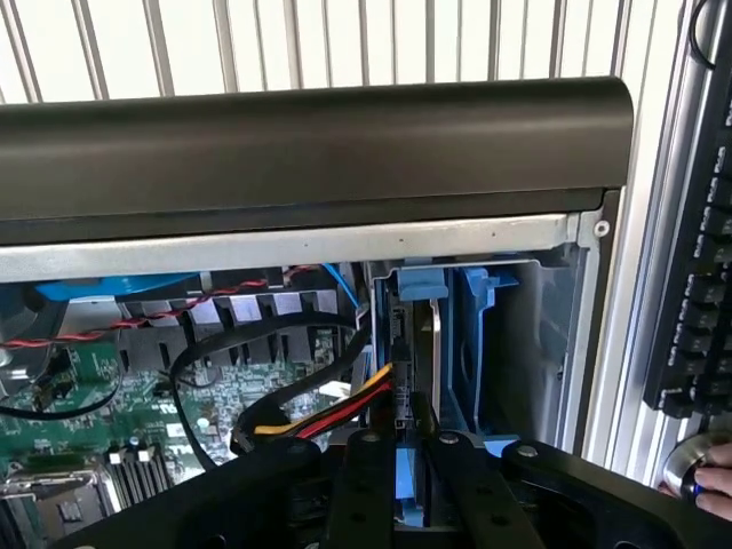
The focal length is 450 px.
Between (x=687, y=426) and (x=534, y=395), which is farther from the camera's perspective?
(x=687, y=426)

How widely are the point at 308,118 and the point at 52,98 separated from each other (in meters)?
0.244

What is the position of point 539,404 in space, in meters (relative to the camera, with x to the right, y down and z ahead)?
(0.076, 0.054, 0.195)

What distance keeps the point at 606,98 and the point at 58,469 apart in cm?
42.1

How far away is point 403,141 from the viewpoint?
0.126 m

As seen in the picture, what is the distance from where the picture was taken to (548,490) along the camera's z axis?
3.75 inches

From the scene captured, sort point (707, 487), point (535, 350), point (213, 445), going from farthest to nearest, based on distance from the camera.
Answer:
point (707, 487), point (213, 445), point (535, 350)

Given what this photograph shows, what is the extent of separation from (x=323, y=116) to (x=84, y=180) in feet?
0.227

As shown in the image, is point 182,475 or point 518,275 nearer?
point 518,275

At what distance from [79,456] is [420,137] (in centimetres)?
36.2

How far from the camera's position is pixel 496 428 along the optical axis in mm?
216

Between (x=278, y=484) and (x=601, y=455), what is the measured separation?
1.279 feet

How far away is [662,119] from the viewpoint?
0.977ft

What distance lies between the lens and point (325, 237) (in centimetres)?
13.5

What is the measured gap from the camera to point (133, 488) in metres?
0.349

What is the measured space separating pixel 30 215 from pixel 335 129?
9.0 cm

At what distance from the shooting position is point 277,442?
0.344ft

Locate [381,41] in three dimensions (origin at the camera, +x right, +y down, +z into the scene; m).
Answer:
(0.010, -0.145, 0.273)

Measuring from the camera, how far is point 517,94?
12.8 centimetres

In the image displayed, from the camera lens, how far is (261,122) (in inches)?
4.88

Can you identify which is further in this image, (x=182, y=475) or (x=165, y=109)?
(x=182, y=475)

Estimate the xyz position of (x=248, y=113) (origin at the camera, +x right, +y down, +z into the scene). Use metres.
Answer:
(-0.032, -0.046, 0.124)

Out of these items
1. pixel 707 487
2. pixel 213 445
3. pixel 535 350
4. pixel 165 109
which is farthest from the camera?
pixel 707 487
